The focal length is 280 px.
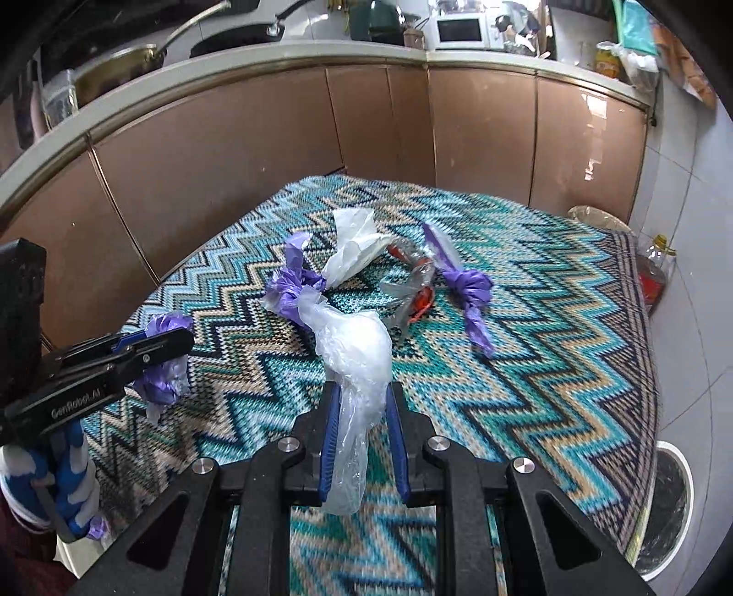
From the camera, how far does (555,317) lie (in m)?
0.201

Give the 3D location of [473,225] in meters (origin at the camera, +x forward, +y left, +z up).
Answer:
(0.307, -0.133, 0.112)

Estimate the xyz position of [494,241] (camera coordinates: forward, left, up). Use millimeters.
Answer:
(282, -147, 86)

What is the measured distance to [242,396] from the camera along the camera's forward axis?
196 millimetres

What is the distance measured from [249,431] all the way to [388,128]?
0.951 m

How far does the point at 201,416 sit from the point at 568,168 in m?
1.245

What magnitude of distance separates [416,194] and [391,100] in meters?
0.649

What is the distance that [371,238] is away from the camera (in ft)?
0.804

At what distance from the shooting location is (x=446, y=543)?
0.150 feet

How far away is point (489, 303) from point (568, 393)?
0.103m

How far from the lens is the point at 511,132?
2.610 feet

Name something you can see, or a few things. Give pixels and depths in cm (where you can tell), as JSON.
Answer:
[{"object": "crumpled clear plastic bag", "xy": [358, 361]}, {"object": "smaller twisted purple plastic strip", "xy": [467, 288], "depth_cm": 21.0}, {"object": "purple wrapper", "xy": [165, 372], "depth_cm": 14.4}, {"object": "white microwave", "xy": [463, 30]}, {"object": "blue-and-white glove", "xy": [55, 477]}, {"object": "red label", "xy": [412, 293], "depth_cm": 21.0}]

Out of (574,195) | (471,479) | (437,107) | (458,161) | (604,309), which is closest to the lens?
(471,479)

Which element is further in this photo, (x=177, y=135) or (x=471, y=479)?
(x=177, y=135)

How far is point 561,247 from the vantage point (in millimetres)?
261

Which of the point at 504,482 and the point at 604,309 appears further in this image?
the point at 604,309

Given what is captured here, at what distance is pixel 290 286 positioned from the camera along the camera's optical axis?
0.734 ft

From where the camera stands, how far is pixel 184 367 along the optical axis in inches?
6.29
